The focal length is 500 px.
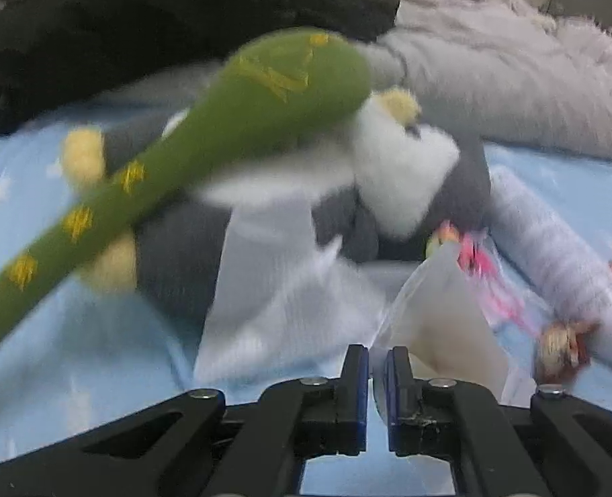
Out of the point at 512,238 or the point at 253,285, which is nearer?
the point at 253,285

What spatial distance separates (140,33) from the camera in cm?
45.2

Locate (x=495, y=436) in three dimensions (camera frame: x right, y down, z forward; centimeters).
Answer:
(3.1, 3.2, 7.7)

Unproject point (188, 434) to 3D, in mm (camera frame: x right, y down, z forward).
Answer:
(-21, 32, 83)

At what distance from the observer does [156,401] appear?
10.49 inches

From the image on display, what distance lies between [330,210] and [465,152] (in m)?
0.12

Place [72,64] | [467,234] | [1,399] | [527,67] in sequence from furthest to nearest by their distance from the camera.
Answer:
[527,67] → [72,64] → [467,234] → [1,399]

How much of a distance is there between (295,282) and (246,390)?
6.8 cm

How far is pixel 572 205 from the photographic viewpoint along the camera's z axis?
1.713 ft

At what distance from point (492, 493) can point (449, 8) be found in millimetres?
1051

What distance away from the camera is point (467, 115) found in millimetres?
575

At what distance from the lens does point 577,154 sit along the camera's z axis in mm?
627

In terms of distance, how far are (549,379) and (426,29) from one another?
2.032 ft

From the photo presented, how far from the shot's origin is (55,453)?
0.07m

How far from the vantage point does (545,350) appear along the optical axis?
32.5 cm

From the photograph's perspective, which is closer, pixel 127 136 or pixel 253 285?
pixel 253 285

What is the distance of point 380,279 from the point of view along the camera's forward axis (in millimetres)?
331

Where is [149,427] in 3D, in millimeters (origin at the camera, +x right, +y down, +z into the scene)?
(-30, 33, 87)

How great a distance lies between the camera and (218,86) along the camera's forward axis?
0.29 metres

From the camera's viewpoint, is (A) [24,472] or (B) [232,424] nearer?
(A) [24,472]

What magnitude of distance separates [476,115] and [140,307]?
1.493 ft

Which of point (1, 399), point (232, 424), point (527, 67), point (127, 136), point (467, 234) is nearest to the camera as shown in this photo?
point (232, 424)

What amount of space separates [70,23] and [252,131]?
0.29 meters
